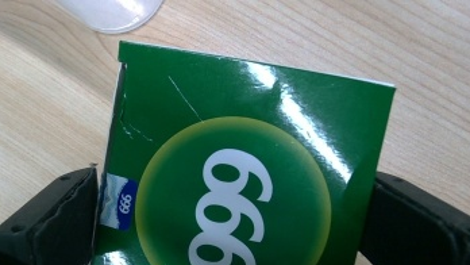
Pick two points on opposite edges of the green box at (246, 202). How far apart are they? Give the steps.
Actual span: about 6.6 cm
Edge pixels: (103, 182), (364, 219)
Apparent span = sqrt((364 - 103)^2 + (219 - 182)^2) = 264 px
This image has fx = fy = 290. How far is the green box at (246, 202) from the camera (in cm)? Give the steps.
Depth = focal length * actual span / apparent span = 290 * 6.6 / 264 = 7.2 cm
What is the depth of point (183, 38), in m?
0.154
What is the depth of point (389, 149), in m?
0.149
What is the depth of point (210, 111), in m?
0.072
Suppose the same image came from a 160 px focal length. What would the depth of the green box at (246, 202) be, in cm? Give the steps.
Depth = focal length * actual span / apparent span = 160 * 6.6 / 264 = 4.0 cm
